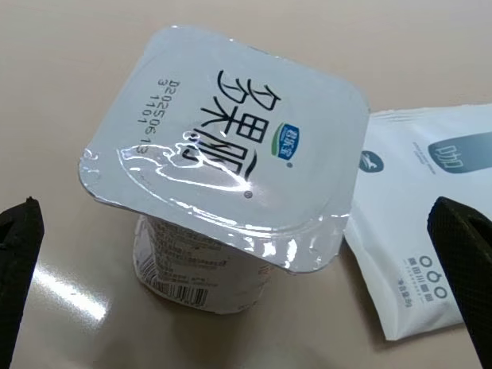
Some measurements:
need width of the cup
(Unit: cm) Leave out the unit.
6.2
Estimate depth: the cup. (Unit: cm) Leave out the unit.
12.0
